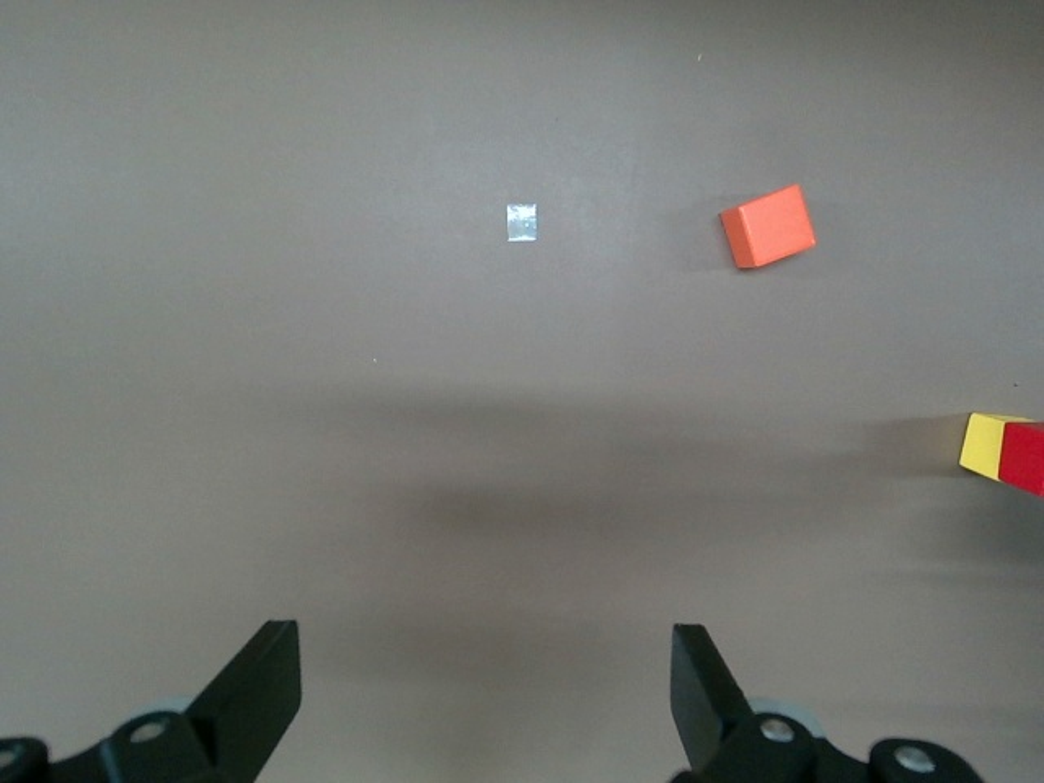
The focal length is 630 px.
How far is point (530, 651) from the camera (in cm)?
60.2
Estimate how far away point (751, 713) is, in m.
0.114
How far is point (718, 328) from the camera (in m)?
0.548
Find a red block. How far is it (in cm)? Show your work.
Position in the image: (1020, 472)
Edge pixels: (1021, 423), (1021, 488)
Size in the image = 488 - 423 = 65 px
Actual size: about 5.1 cm
Distance = focal length * actual size / size in the image = 630 * 5.1 / 65 = 49.4 cm
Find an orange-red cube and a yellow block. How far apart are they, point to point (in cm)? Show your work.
Orange-red cube: at (770, 227), depth: about 48.6 cm
Yellow block: at (984, 436), depth: about 53.7 cm
Offset in the image plane: about 26.2 cm
Depth offset = 53.7 - 48.6 = 5.1 cm
Total distance = sqrt(offset in the image plane^2 + depth offset^2) = sqrt(26.2^2 + 5.1^2) = 26.7 cm
